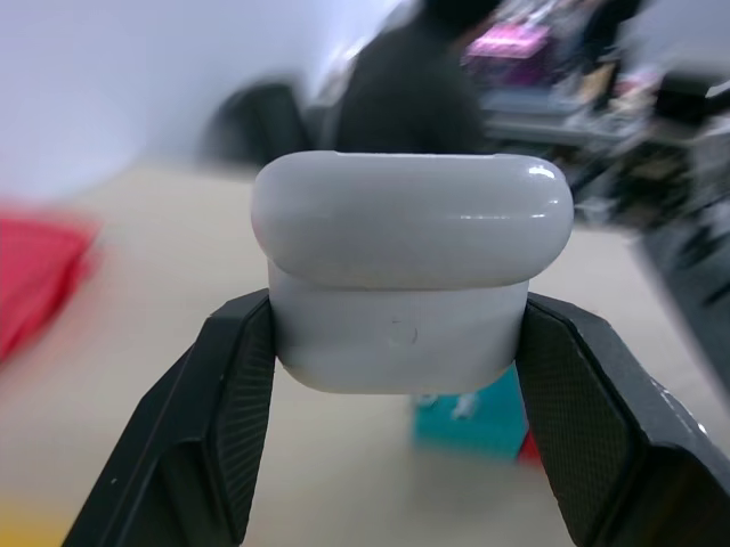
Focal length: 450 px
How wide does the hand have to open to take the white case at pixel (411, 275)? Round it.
~2 in.
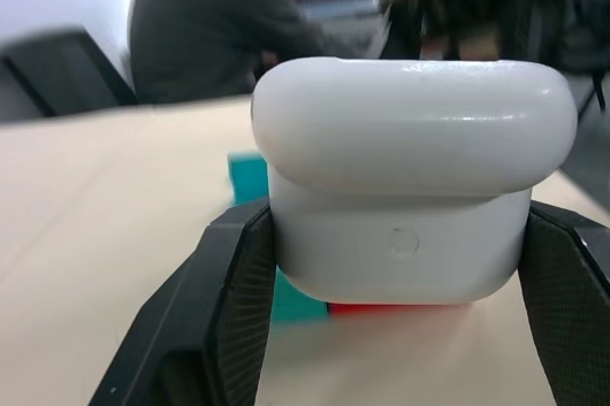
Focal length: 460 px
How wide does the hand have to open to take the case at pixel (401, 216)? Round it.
~2 in.
